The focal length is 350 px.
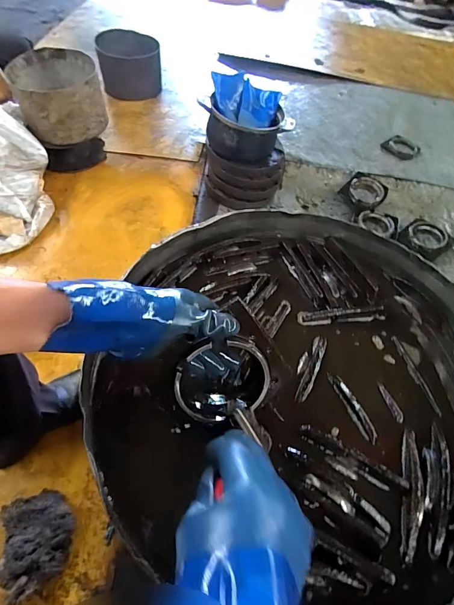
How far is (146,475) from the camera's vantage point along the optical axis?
634 mm

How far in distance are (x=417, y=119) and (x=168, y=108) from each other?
45.74 inches

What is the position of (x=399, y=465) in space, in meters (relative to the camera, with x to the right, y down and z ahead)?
(0.222, 0.210, 0.451)

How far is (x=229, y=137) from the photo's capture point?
40.47 inches

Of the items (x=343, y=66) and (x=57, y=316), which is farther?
(x=343, y=66)

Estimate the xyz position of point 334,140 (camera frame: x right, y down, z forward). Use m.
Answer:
(0.476, -0.719, 1.557)

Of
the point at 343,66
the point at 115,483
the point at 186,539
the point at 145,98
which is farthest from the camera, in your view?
the point at 343,66

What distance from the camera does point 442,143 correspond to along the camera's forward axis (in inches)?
61.68

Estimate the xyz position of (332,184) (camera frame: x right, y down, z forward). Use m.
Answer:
(0.395, -0.443, 1.314)

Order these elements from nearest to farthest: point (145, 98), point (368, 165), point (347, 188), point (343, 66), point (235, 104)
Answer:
1. point (235, 104)
2. point (347, 188)
3. point (368, 165)
4. point (145, 98)
5. point (343, 66)

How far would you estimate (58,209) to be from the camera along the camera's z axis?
4.045 ft

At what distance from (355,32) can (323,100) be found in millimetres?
919

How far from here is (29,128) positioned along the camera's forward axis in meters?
1.231

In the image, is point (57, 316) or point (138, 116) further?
point (138, 116)

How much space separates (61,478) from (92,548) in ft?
0.500

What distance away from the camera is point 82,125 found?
3.941ft

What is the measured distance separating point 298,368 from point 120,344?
27.5 centimetres

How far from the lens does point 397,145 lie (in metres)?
1.542

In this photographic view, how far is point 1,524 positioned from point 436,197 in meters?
1.559

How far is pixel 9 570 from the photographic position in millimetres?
604

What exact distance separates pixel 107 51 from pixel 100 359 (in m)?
1.591

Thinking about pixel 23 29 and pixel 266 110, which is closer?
pixel 266 110

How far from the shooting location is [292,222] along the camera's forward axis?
653 mm
